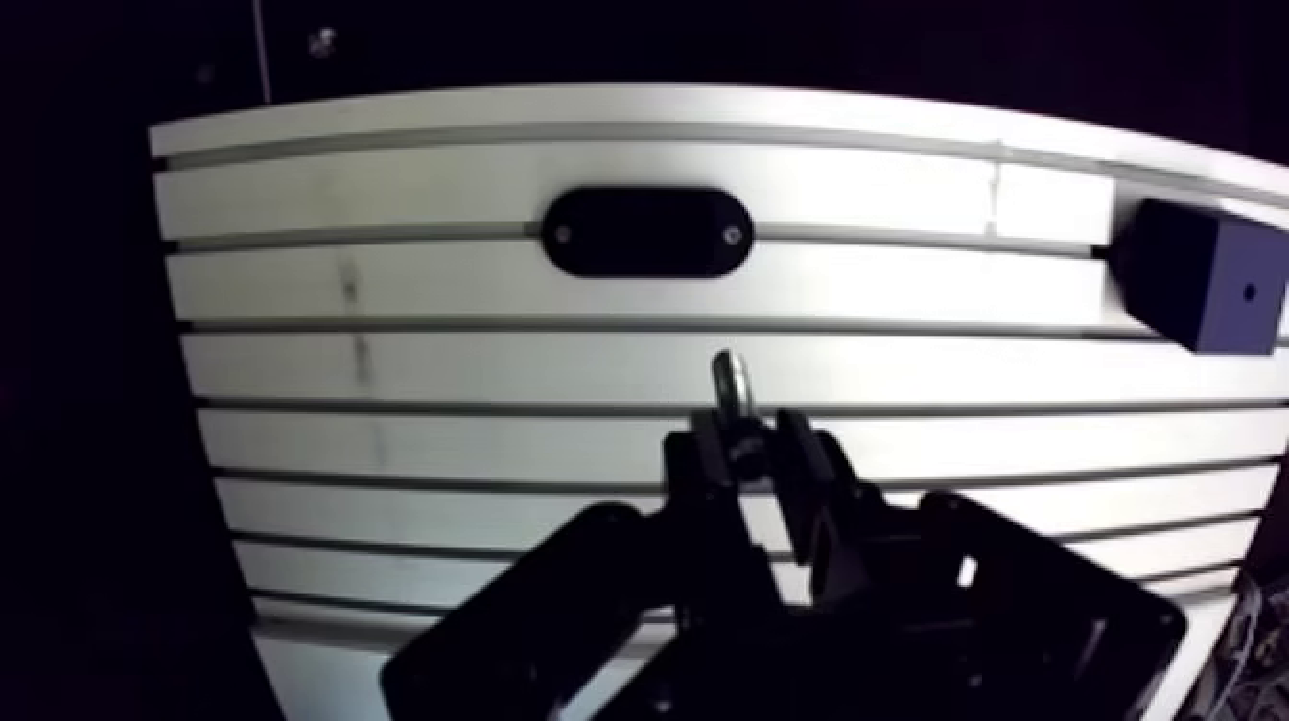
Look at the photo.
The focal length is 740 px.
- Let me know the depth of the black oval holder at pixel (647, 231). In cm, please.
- The camera sees the black oval holder at pixel (647, 231) at a depth of 35.1 centimetres.
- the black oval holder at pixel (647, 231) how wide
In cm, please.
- In reality, the black oval holder at pixel (647, 231) is 4.4 centimetres wide.
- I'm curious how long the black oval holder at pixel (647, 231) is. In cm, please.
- The span of the black oval holder at pixel (647, 231) along its longest direction is 10.5 centimetres.
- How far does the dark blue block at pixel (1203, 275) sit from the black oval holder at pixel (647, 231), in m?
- A straight line from the black oval holder at pixel (647, 231) to the dark blue block at pixel (1203, 275) would be 0.300 metres long.
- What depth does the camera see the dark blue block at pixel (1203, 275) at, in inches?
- The dark blue block at pixel (1203, 275) lies at roughly 11.6 inches from the camera.
